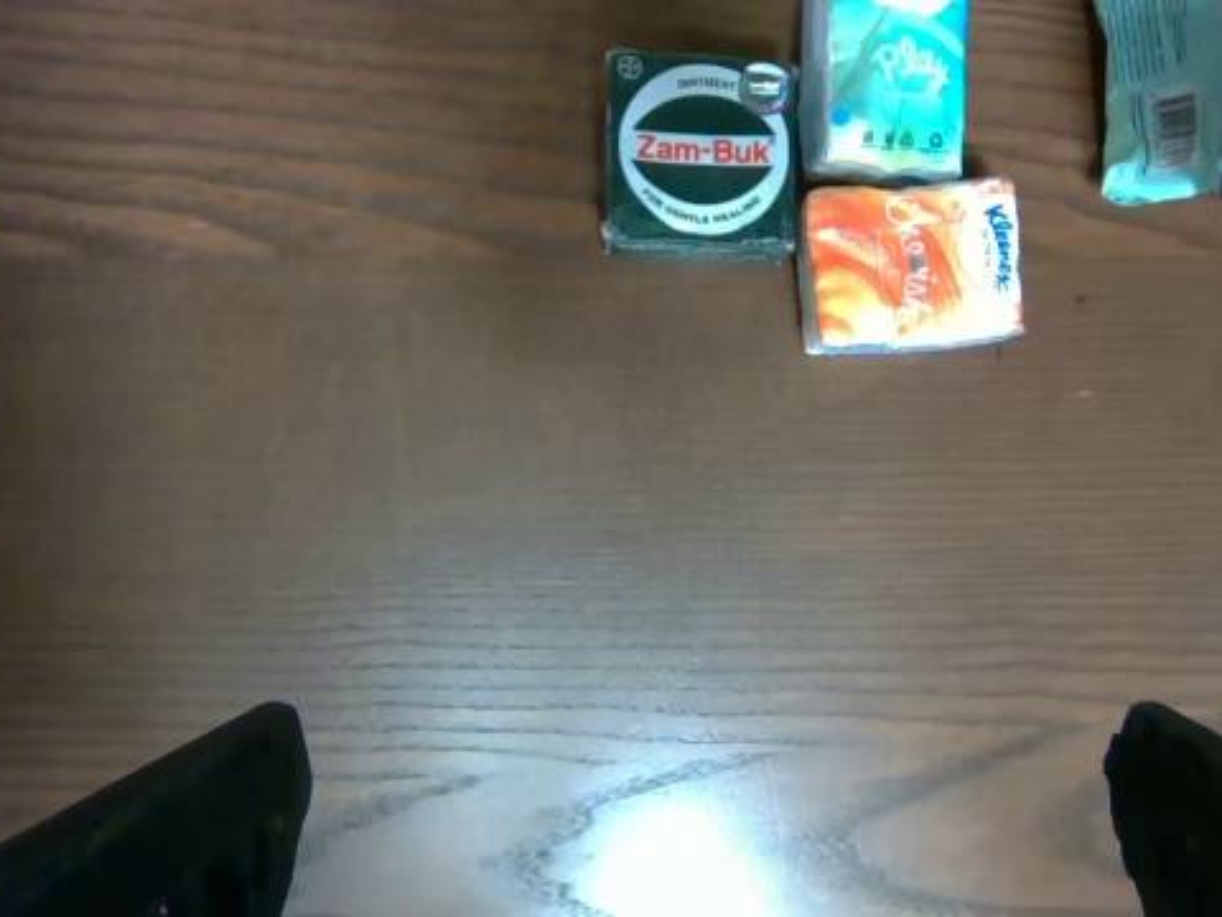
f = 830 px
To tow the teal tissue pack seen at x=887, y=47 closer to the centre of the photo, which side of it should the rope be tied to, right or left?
left
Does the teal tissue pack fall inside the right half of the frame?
yes
